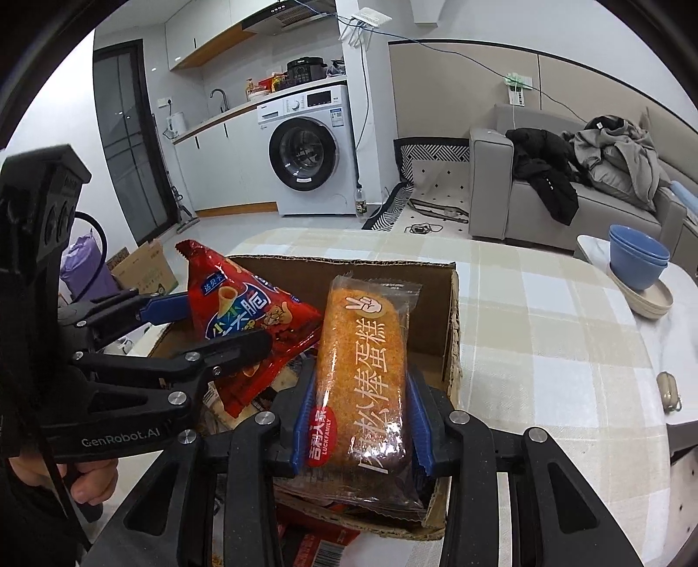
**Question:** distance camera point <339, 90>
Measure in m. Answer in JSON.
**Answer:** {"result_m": 1.28}

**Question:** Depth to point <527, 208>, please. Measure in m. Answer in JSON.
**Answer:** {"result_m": 1.31}

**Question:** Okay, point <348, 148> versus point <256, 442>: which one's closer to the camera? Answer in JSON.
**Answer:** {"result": "point <256, 442>"}

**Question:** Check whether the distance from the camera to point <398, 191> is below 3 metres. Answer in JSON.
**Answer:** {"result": true}

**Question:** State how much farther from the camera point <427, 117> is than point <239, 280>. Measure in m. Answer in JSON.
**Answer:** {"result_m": 1.77}

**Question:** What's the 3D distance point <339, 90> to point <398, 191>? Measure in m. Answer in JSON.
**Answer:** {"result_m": 1.01}

